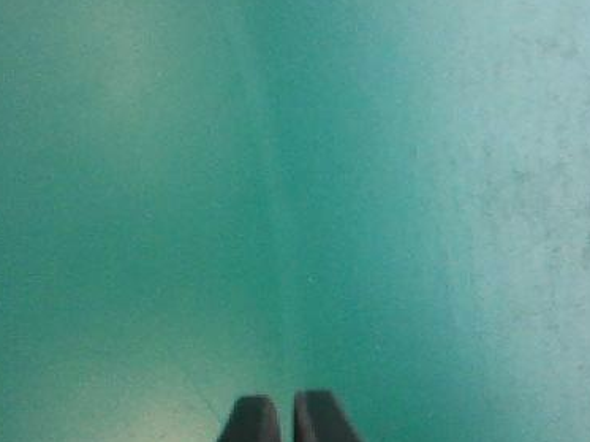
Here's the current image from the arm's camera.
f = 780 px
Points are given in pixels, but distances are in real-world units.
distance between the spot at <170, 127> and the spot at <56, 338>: 0.109 meters.
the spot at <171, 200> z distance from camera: 0.352 meters.
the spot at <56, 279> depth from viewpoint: 0.355 meters.
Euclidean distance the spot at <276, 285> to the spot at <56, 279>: 0.103 meters.
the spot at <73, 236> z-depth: 0.358 meters.
